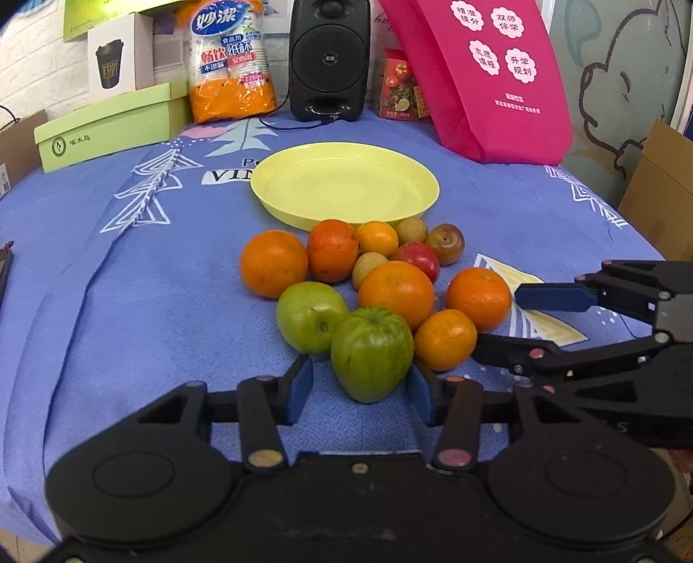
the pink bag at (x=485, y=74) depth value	40.1 centimetres
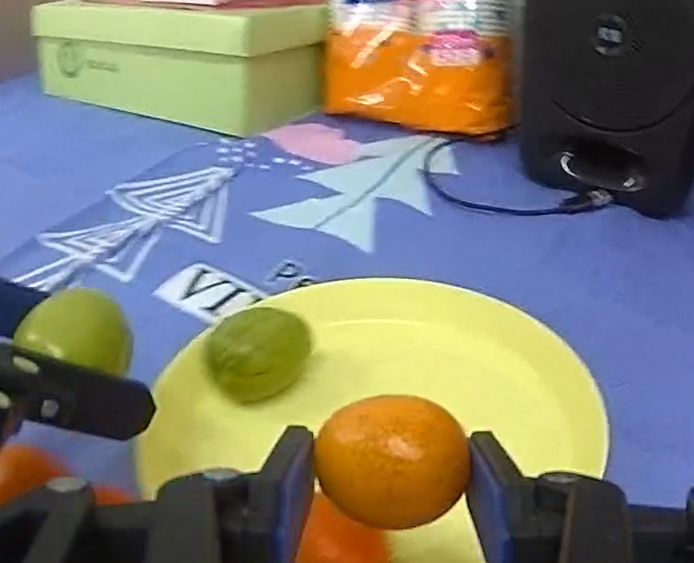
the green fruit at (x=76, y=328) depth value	19.5 centimetres
